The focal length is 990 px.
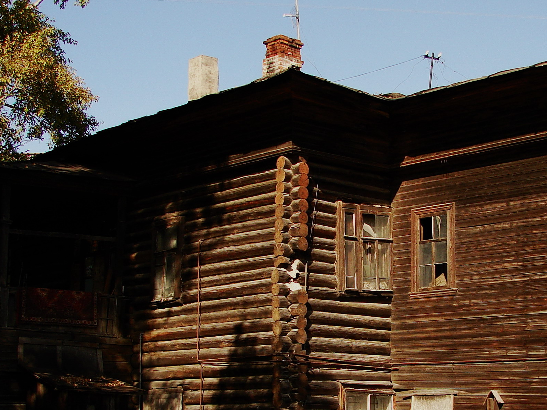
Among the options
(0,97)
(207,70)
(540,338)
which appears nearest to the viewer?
(540,338)

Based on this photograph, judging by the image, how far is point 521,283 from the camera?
1780 cm

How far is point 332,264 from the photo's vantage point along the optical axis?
19.1m

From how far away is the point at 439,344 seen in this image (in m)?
18.9

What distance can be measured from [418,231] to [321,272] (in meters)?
2.24

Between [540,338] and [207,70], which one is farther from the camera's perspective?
[207,70]

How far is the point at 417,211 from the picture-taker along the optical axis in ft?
64.7

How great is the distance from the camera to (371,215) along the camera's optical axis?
1987cm

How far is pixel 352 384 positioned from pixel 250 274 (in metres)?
2.87

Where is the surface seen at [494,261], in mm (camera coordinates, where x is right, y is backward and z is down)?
(4121, -18316, 1049)

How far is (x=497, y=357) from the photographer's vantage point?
705 inches

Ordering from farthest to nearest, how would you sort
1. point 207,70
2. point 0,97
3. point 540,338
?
point 0,97 > point 207,70 > point 540,338

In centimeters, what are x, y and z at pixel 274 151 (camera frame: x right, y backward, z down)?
(2, -1903, -102)

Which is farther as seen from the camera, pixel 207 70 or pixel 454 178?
pixel 207 70

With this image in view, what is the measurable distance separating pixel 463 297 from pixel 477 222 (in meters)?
1.46

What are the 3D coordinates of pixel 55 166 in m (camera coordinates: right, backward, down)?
(-4.50, -21.28, -0.79)

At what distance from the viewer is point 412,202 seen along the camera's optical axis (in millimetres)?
19865

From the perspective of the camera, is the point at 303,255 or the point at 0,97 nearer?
the point at 303,255

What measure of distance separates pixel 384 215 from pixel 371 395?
3.61 meters

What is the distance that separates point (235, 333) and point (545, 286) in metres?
5.91

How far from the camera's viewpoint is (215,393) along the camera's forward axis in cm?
1923

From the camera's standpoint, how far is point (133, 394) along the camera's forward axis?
19.4 metres

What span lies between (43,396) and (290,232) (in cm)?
561
